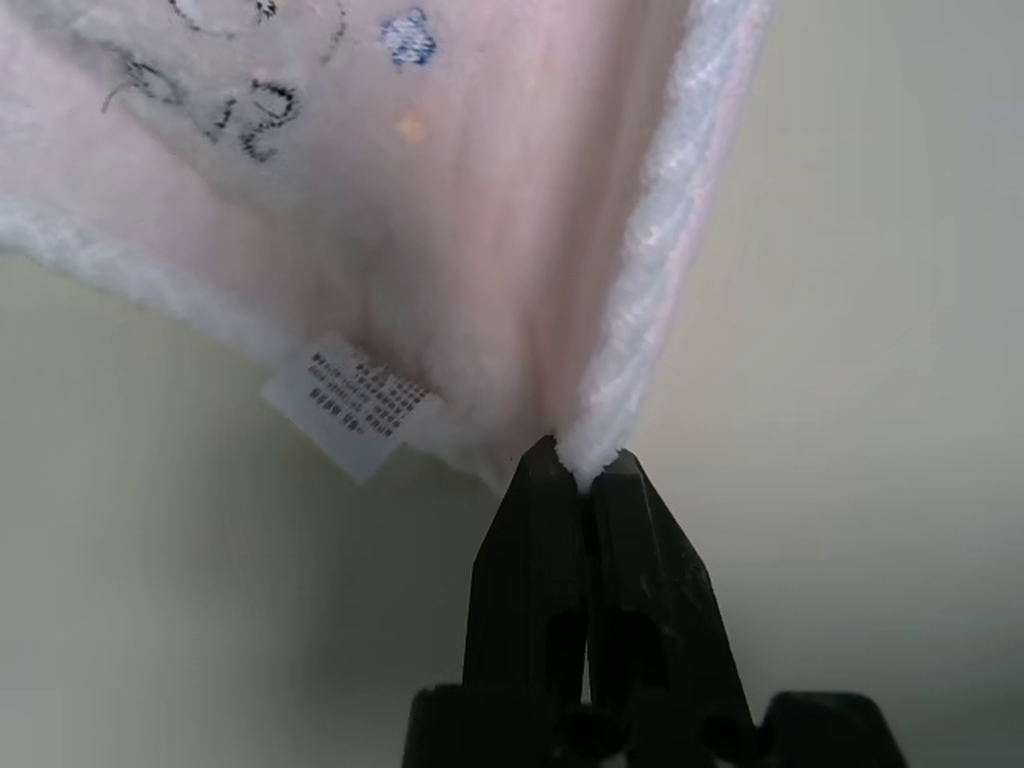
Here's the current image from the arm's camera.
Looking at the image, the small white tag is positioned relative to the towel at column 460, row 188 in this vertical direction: down.
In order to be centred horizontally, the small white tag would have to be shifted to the right.
